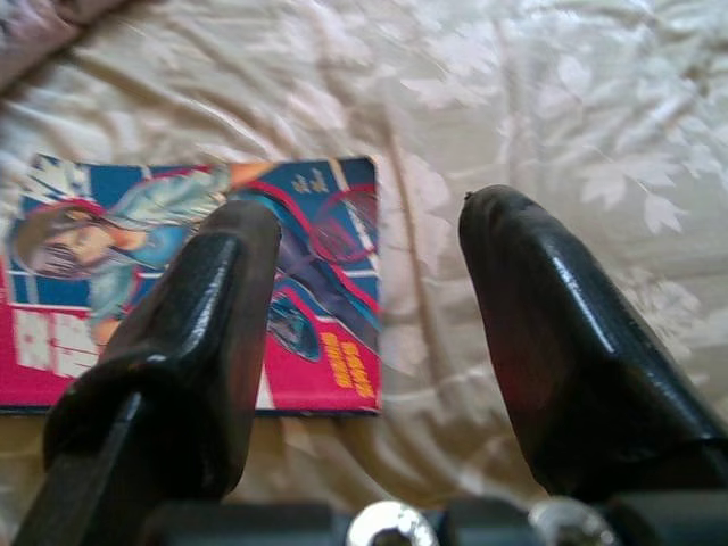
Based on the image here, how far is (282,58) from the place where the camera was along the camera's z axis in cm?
35.3

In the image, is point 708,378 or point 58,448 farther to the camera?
point 708,378

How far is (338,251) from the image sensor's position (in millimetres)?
258

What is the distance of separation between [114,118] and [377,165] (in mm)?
187

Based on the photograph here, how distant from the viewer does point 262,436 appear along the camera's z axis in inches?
8.65

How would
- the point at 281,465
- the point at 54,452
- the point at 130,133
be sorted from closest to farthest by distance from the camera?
the point at 54,452 → the point at 281,465 → the point at 130,133

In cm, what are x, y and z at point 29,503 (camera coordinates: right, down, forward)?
(-15.5, 11.0, 21.2)

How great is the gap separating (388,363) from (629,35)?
1.181 ft

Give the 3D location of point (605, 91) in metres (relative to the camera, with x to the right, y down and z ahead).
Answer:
(0.189, -0.137, 0.348)

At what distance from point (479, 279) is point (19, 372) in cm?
23.4

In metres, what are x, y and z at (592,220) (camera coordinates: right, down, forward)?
(0.148, -0.031, 0.288)

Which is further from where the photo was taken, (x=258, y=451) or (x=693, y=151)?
(x=693, y=151)

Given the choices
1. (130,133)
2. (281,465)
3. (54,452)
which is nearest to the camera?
(54,452)

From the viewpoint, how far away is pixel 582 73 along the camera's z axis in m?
0.358

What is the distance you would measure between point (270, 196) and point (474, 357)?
0.150 meters

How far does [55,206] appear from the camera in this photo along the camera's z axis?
269 millimetres

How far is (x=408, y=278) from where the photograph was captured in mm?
261

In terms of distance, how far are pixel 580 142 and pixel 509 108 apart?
5.7 cm

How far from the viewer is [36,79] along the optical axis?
0.327 m

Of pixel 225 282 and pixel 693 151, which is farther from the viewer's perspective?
pixel 693 151

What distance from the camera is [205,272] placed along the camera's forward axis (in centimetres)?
6.4

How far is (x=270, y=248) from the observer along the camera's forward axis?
0.085m

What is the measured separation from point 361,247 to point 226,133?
0.133 m
